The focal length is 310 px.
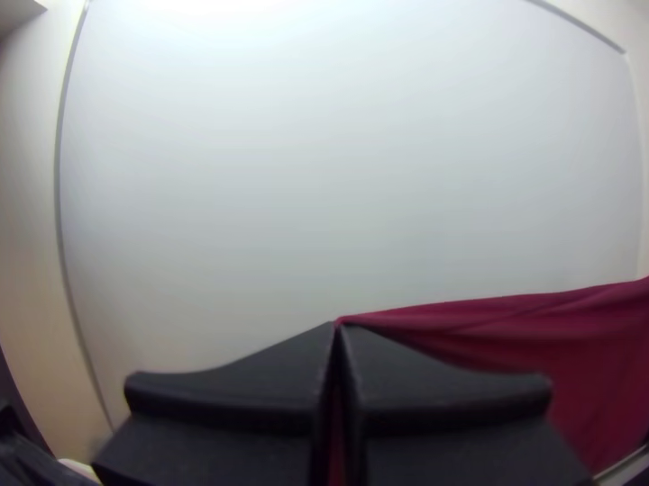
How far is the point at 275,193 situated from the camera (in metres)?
0.622

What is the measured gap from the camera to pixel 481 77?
605mm

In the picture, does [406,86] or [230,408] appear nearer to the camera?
[230,408]

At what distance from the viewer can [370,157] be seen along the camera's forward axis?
62.1cm

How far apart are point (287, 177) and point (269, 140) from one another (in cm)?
8.7

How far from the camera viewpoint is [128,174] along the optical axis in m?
0.599

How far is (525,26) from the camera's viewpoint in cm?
58.5

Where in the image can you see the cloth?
[620,360]

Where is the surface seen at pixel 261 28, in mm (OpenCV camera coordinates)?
(-146, -487, 573)

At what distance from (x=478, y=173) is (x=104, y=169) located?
2.878ft

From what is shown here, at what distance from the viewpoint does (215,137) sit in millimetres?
601

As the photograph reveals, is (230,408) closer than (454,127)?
Yes

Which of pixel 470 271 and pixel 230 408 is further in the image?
pixel 470 271

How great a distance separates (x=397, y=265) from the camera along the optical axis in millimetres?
651

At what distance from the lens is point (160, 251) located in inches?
24.56

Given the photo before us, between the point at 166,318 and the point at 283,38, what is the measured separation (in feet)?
2.257

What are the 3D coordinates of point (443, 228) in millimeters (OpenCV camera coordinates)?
(259, -33, 646)

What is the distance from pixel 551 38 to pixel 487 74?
346mm
